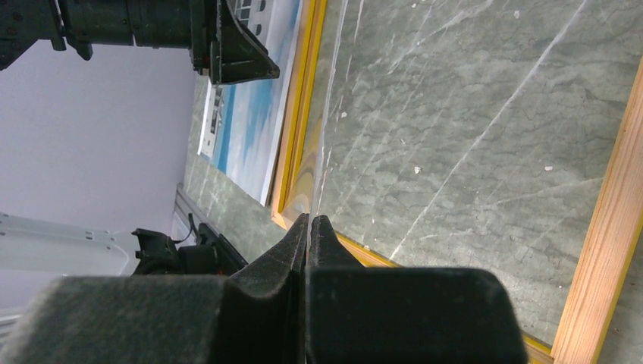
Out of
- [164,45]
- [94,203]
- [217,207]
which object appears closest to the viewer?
[164,45]

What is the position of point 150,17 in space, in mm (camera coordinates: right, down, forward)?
(-177, -162, 325)

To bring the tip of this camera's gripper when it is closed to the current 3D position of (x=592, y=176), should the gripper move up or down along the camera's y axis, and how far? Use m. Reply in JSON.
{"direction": "up", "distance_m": 0.021}

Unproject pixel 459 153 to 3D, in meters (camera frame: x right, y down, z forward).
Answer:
(0.102, -0.021, 0.254)

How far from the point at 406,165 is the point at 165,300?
0.898ft

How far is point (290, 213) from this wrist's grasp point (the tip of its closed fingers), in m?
0.264

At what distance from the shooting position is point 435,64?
0.889ft

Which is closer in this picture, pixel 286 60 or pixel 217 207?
pixel 286 60

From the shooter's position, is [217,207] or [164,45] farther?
[217,207]

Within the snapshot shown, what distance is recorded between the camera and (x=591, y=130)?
7.51 inches

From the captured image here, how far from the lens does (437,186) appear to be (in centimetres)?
26.7

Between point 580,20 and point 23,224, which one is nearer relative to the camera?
point 580,20

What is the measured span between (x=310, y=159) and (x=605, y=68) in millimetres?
281

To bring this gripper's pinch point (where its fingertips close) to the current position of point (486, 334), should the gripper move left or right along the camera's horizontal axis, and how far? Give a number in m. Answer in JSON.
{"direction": "right", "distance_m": 0.020}

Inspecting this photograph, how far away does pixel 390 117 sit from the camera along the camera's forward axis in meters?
0.306

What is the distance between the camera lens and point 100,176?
69.5 cm

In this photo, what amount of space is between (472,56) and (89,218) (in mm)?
799

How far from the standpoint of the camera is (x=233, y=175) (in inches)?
21.86

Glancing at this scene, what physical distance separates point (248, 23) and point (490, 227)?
0.483 meters

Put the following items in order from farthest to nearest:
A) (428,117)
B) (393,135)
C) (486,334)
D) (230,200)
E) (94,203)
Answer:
(94,203) > (230,200) > (393,135) > (428,117) > (486,334)

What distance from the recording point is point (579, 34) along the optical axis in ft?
0.644

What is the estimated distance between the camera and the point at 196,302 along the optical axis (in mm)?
32

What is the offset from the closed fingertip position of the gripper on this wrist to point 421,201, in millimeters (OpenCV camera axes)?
(86, -1, 128)

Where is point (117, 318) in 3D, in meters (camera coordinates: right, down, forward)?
(-0.020, 0.013, 0.031)

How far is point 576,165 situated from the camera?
0.196m

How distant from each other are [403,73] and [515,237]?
16.6 centimetres

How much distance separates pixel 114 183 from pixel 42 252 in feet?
1.134
